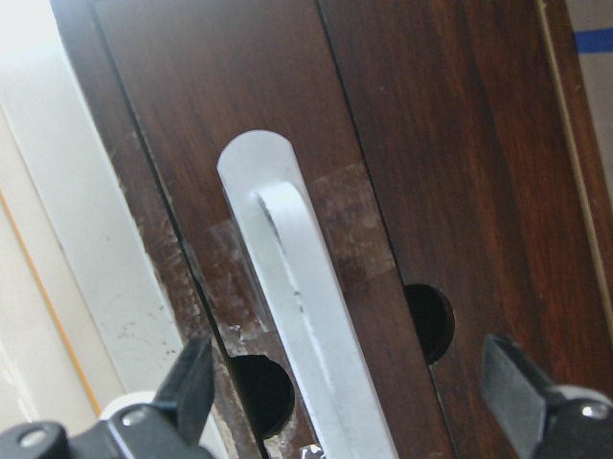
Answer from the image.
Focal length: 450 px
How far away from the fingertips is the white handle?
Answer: 69 millimetres
